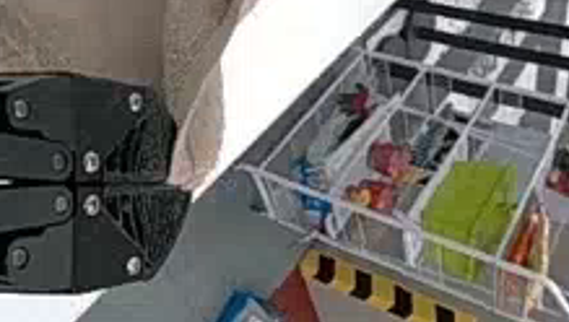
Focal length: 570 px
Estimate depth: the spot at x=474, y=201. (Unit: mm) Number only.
1614

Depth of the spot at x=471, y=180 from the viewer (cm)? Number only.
168.9

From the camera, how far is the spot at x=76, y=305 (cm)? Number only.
54.4

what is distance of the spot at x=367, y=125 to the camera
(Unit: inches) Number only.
88.8

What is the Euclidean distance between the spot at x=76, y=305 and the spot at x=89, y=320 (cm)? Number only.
121.3

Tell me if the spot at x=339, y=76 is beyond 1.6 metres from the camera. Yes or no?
yes

